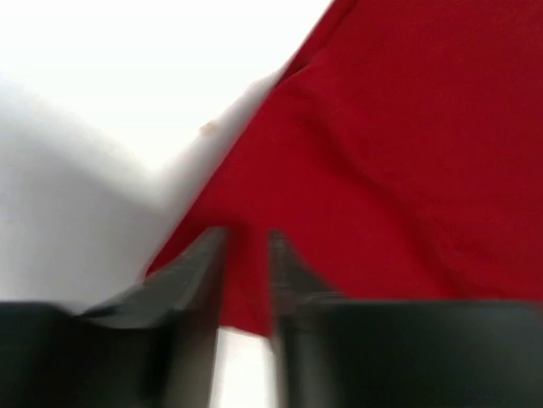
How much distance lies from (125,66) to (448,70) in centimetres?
17.9

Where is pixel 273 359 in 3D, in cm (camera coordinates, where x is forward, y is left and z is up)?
(24.9, -0.1, -9.3)

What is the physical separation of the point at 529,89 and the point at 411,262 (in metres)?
0.133

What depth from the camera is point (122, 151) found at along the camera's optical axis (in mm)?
193

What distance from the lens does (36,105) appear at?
0.581 ft

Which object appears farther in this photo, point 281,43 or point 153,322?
point 281,43

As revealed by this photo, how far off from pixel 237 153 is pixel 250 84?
0.117 feet

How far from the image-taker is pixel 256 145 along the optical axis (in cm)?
20.9

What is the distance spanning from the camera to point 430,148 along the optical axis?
0.246 meters

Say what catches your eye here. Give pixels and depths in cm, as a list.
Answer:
- red cloth (435,147): 24.6 cm

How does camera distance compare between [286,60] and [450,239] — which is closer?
[286,60]

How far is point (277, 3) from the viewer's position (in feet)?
0.650

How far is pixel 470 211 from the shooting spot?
266mm

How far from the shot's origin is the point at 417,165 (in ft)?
0.804

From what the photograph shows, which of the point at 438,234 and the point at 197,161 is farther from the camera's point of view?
the point at 438,234

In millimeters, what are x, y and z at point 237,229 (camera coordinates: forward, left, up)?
(215, 18, -13)

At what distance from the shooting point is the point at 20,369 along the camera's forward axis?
0.042 metres

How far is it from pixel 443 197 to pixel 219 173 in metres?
0.142
